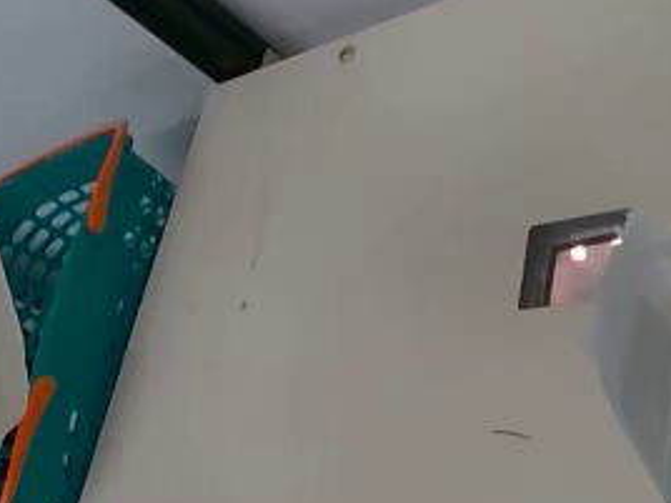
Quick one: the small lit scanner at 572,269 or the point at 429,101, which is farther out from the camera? The point at 429,101.
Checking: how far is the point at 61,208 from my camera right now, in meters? Approximately 1.008 meters.
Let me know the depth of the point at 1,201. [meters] Approximately 1.022 meters.
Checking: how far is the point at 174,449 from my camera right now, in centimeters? Approximately 68.2 centimeters.
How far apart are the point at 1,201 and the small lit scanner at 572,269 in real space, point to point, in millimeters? Approximately 690 millimeters.
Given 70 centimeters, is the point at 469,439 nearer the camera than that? Yep.
